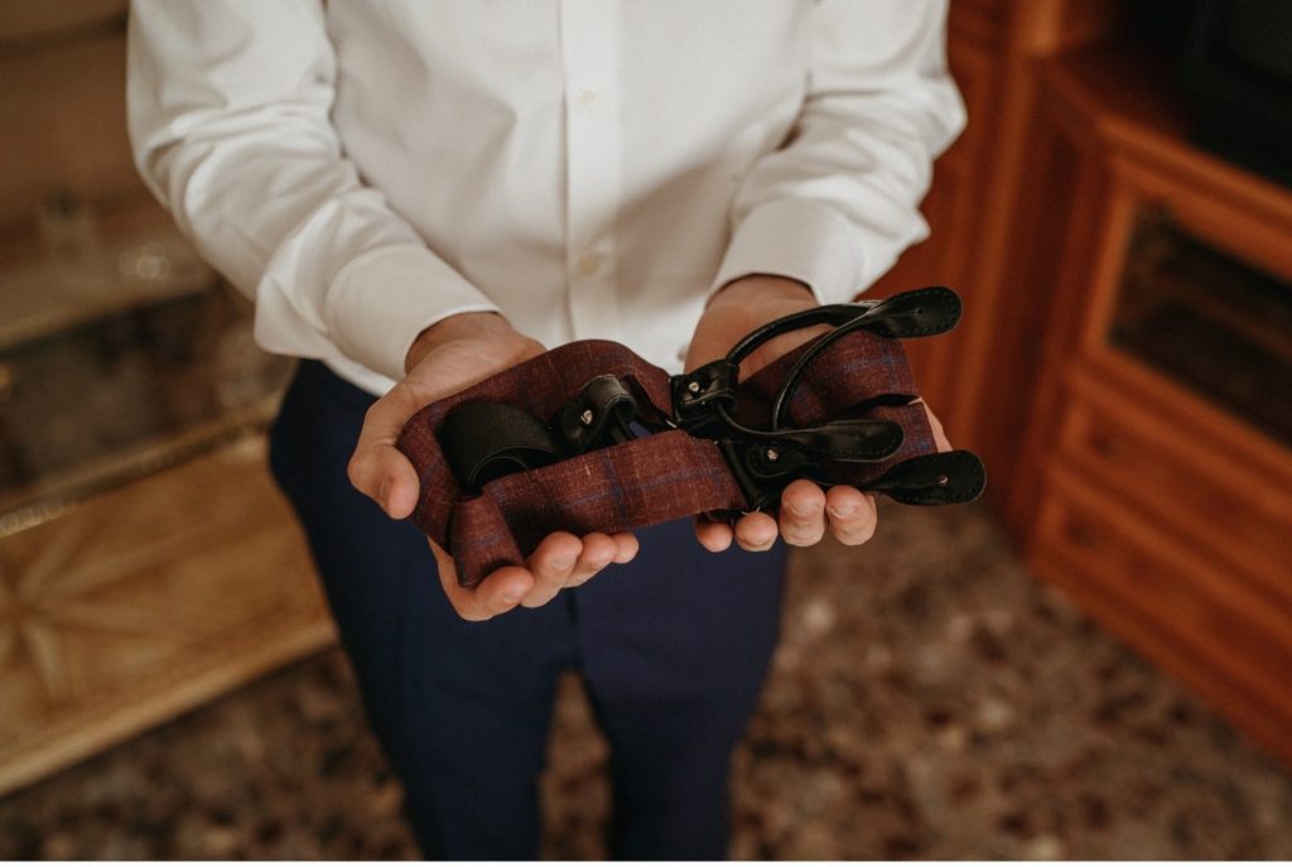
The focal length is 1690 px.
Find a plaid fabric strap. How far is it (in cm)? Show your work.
Position in the image: (646, 458)
Opposite edges: (422, 497), (914, 385)
Apparent size = √((914 − 422)² + (497 − 385)²) = 505 px
Actual size ≈ 24.9 cm
Distance from the camera = focal length × actual size / apparent size = 1690 × 24.9 / 505 = 83.3 cm
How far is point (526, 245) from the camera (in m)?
0.943
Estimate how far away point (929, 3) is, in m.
0.954
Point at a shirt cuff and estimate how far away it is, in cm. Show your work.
Position in the image: (394, 304)
Opposite edges: (327, 330), (464, 278)
Apparent size = √((464 − 327)² + (330 − 278)²) = 147 px
Actual size ≈ 7.7 cm
Distance from the camera = focal length × actual size / apparent size = 1690 × 7.7 / 147 = 88.5 cm
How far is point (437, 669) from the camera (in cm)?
104.1
